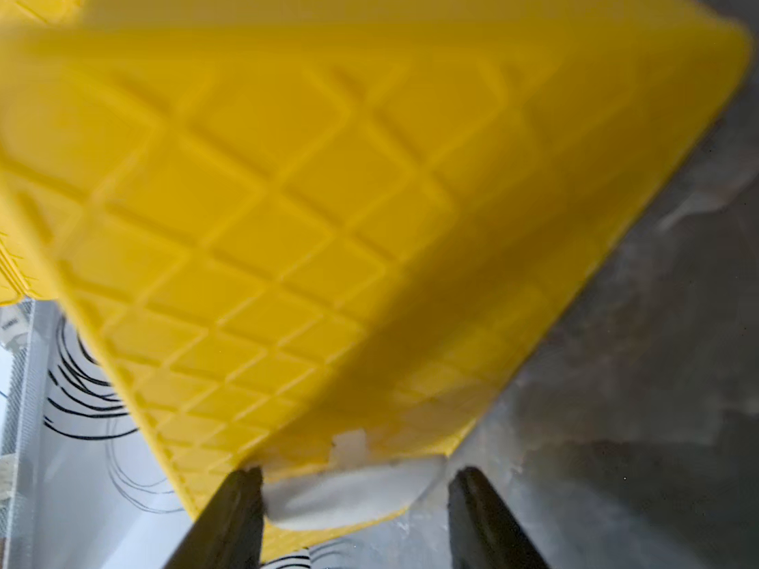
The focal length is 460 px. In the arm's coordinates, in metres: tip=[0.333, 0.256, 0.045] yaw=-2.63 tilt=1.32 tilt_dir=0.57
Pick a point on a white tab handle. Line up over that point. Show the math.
White tab handle: pixel (334, 503)
Where the gripper would land: (356, 491)
Offset right in the image ~ -0.001 m
Offset up in the image ~ -0.004 m
Image right, in the arm's axes = (cos(yaw), sin(yaw)) = (cos(-2.63), sin(-2.63)) = (-0.872, -0.490)
Image up, in the arm's axes = (-sin(yaw), cos(yaw)) = (0.490, -0.872)
Move = offset right * image right + offset up * image up = -0.001 * (-0.872, -0.490) + (-0.004) * (0.490, -0.872) = (-0.001, 0.004) m
Goal = tip + move = (0.333, 0.256) + (-0.001, 0.004) = (0.332, 0.260) m
Distance to move = sqrt((-0.001)**2 + 0.004**2) = 0.004 m
Lined up to begin with (within 0.02 m)? 0.004 < 0.02, so yes
